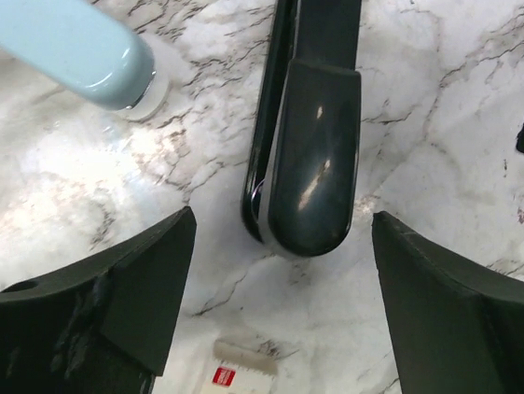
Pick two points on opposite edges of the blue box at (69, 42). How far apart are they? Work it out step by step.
Actual span ≈ 2.7 cm
Edge pixels: (48, 77), (92, 5)
Apparent span = √((92 - 48)² + (77 - 5)²) = 84 px
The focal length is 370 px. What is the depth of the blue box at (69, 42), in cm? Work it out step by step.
Depth = focal length × actual span / apparent span = 370 × 2.7 / 84 = 11.9 cm
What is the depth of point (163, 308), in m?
0.115
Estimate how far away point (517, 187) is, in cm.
20.4
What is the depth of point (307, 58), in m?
0.124
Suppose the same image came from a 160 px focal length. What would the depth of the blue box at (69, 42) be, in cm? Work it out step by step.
Depth = focal length × actual span / apparent span = 160 × 2.7 / 84 = 5.1 cm
